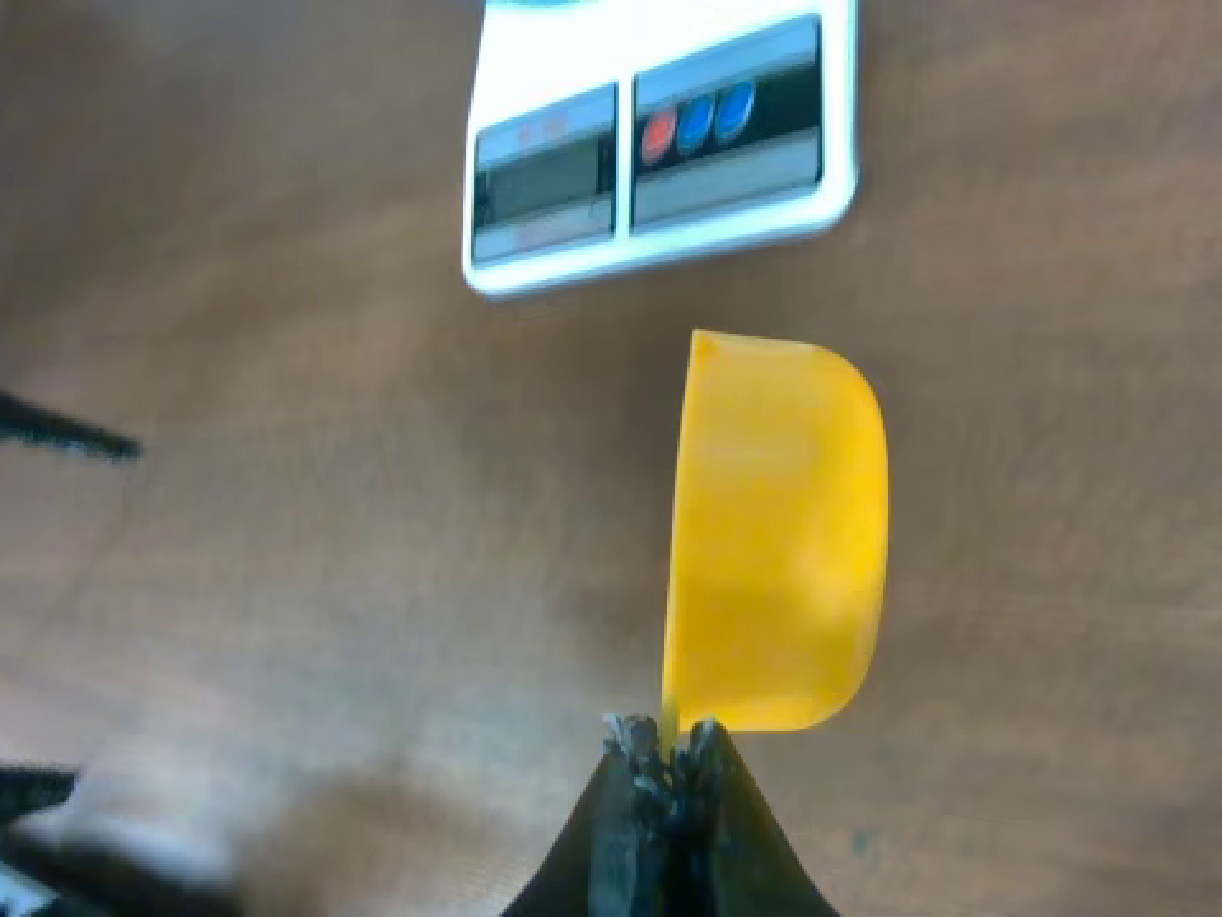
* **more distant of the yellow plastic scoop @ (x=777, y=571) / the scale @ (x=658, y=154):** scale
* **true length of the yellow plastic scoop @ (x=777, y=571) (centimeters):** 5
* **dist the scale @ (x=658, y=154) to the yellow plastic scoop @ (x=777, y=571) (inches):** 8
